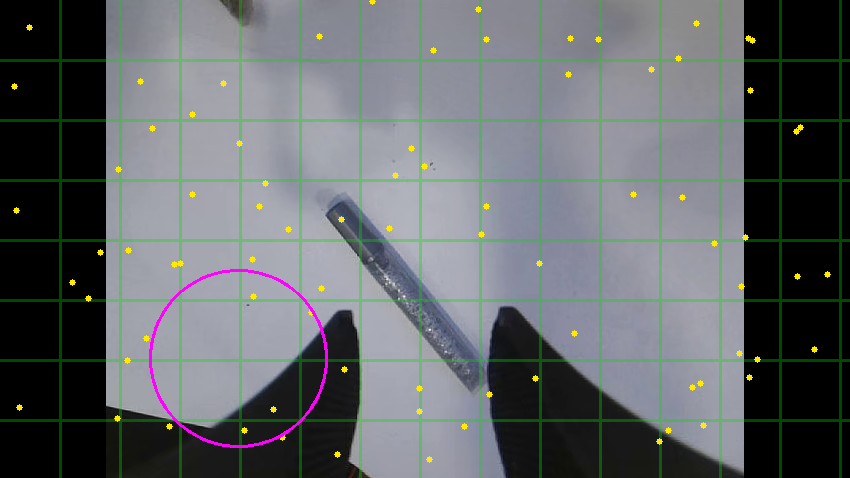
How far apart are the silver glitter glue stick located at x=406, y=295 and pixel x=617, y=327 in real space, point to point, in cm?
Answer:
around 12.2 centimetres
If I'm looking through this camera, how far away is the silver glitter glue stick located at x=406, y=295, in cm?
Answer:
around 25.2 centimetres
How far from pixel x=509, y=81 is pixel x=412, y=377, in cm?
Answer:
around 16.9 centimetres
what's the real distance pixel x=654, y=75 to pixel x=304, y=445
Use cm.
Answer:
around 23.5 centimetres
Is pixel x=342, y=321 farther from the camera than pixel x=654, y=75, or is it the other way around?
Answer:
pixel x=654, y=75
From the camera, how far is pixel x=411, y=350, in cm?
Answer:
around 27.3 centimetres
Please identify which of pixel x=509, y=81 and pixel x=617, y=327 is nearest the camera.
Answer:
pixel x=509, y=81
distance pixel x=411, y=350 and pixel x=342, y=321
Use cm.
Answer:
around 17.0 centimetres
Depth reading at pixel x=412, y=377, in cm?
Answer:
around 27.8 centimetres
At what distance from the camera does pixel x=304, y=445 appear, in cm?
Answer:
around 7.0 centimetres
